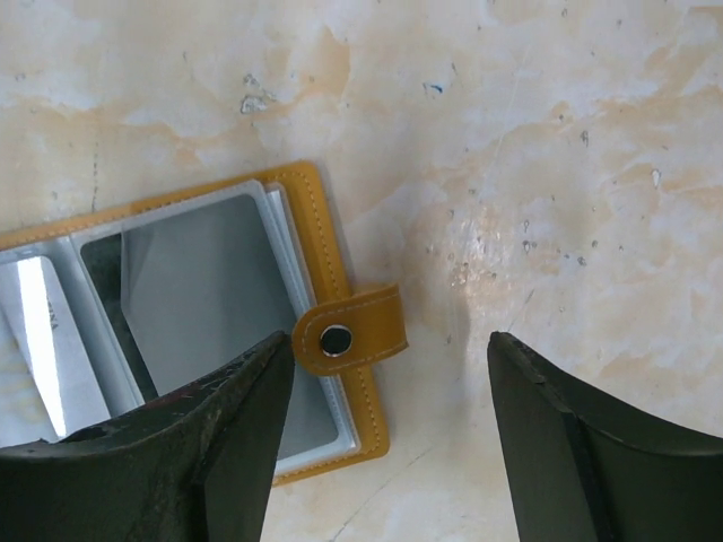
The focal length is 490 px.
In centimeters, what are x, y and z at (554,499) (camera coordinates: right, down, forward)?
(3.5, 4.2, 8.5)

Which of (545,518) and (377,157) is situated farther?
(377,157)

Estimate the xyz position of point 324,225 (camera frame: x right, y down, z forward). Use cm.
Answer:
(-1.2, -1.5, 16.2)

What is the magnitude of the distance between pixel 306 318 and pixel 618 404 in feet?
0.283

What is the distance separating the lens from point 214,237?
0.156 metres

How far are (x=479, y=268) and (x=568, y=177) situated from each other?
0.044m

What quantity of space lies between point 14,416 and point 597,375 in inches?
7.67

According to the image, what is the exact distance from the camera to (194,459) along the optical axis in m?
0.080

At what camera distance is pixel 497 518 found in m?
0.180

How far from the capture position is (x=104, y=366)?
16.1 cm

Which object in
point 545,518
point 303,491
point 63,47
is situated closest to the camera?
point 545,518

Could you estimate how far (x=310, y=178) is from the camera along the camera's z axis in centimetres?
15.9

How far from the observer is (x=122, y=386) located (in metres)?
0.162

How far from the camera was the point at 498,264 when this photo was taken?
16.6 centimetres

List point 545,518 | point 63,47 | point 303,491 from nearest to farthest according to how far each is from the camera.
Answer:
point 545,518 → point 63,47 → point 303,491

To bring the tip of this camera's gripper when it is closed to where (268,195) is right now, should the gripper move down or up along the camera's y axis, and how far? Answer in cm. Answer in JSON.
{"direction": "up", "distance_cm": 4.5}

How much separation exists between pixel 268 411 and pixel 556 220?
0.113m

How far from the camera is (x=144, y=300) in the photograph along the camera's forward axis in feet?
0.519

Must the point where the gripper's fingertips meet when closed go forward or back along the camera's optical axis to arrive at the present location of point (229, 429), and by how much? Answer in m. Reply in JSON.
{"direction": "back", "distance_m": 0.054}

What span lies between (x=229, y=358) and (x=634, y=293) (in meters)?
0.142

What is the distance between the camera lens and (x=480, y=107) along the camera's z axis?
0.521 feet

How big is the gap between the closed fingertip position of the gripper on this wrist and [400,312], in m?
0.011

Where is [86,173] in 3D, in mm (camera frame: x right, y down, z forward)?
(-86, -31, 160)

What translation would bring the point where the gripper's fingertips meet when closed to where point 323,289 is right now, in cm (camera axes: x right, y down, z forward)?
(-2.2, -1.5, 1.5)

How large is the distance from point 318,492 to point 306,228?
0.095m

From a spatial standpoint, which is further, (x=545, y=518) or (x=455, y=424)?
(x=455, y=424)
